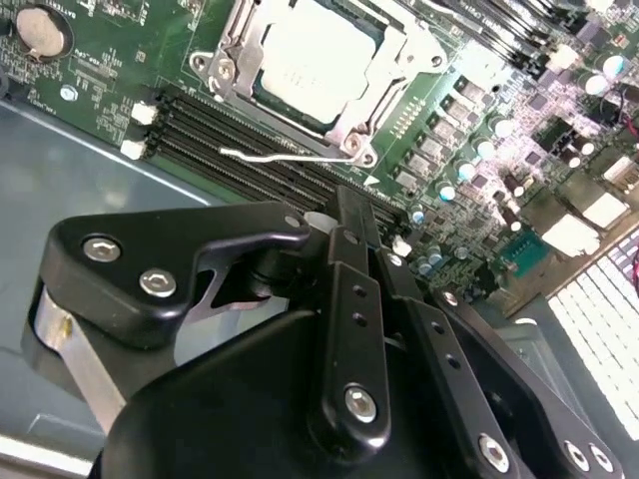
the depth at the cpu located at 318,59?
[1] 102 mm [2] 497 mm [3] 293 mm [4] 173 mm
[4] 173 mm
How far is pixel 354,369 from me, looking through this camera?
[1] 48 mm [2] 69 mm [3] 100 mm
[2] 69 mm
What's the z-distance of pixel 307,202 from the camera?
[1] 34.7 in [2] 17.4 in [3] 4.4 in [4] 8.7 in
[4] 8.7 in
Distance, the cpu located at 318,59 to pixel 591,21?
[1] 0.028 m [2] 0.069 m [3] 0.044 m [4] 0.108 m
[4] 0.108 m
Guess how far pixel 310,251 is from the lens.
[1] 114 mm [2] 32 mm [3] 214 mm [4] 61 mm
[1] 114 mm
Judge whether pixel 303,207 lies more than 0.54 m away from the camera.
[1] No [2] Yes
[1] No
